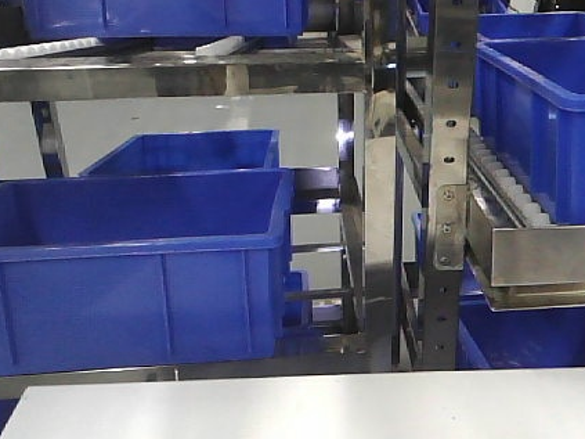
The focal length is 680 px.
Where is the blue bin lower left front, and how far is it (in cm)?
(64, 273), 84.5 cm
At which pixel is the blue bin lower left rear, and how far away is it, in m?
(188, 151), 1.565 m
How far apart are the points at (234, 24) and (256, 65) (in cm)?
40.9
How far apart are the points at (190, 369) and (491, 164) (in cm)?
62.2
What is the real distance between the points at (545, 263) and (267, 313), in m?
0.36
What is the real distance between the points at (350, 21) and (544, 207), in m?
0.73
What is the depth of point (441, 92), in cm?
81.0
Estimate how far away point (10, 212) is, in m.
1.10
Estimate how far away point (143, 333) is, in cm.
87.4
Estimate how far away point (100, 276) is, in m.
0.85
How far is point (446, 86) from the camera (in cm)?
81.2
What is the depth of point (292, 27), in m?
1.15
